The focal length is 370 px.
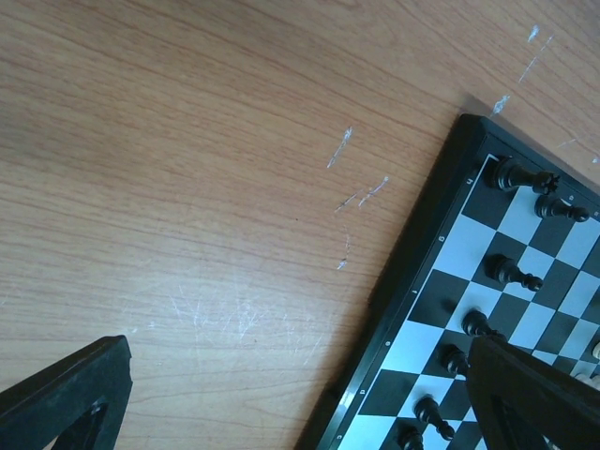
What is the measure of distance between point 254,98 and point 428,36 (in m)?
0.088

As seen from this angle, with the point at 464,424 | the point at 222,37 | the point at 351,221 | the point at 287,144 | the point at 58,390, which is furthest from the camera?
the point at 464,424

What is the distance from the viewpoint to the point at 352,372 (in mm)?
201

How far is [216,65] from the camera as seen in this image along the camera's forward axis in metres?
0.139

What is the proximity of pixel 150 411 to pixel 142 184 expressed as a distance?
11.2cm

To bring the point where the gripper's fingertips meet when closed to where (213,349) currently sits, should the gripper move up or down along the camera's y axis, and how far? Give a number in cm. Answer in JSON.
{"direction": "down", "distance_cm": 2.5}

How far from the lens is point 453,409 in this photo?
0.242 meters

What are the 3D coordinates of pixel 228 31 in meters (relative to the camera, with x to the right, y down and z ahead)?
(-0.026, -0.074, 0.137)

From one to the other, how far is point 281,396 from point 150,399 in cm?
7.0

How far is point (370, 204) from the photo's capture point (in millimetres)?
185

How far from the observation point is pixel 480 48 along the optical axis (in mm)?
179

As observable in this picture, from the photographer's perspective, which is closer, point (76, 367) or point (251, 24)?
point (76, 367)

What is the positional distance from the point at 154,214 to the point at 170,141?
3.0cm

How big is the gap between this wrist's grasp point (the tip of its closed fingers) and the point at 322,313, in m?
0.103

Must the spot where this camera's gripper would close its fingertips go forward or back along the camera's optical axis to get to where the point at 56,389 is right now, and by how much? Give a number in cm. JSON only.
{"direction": "back", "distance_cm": 2.9}

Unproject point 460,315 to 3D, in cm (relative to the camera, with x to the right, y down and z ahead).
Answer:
(9.6, 5.2, 21.3)

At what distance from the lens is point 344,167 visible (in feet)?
0.568

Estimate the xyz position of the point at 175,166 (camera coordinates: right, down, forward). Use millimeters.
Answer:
(-48, -24, 145)

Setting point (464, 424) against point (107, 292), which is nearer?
point (107, 292)

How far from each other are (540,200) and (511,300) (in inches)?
2.54

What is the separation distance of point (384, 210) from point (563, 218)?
121 millimetres

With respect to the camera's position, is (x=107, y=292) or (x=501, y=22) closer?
(x=107, y=292)

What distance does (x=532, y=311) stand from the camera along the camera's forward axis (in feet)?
0.785

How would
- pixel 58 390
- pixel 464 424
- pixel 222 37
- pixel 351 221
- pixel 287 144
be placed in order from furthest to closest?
pixel 464 424 > pixel 351 221 > pixel 287 144 > pixel 222 37 > pixel 58 390

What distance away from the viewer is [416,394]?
0.727 feet

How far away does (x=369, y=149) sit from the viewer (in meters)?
0.175

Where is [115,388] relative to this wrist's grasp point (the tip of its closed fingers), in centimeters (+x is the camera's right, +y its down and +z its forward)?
(-4.4, 0.5, -0.8)
